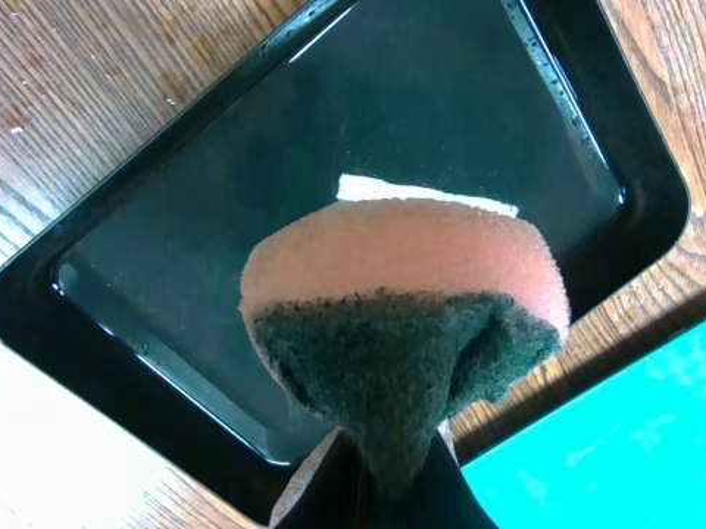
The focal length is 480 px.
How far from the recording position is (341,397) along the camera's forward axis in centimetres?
7.0

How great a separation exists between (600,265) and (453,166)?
0.309ft

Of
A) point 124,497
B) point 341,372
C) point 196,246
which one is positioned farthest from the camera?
point 124,497

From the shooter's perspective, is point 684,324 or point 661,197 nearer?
point 661,197

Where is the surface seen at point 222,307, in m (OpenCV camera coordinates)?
(-0.065, 0.022, 0.247)

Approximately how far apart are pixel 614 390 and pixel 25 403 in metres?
0.338

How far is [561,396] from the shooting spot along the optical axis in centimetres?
29.8

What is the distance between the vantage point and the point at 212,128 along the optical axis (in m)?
0.218

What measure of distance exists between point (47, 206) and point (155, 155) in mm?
57

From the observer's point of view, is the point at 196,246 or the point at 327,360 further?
the point at 196,246

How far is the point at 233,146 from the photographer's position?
0.222 metres

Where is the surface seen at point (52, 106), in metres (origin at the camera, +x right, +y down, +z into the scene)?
(-0.127, -0.067, 0.210)

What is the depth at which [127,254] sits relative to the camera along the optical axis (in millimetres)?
232

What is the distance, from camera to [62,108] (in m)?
0.211

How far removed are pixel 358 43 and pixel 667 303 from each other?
24.2 centimetres

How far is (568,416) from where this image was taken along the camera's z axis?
299 millimetres

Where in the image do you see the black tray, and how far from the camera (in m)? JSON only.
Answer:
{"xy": [137, 296], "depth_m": 0.239}

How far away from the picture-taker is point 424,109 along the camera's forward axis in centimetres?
22.6
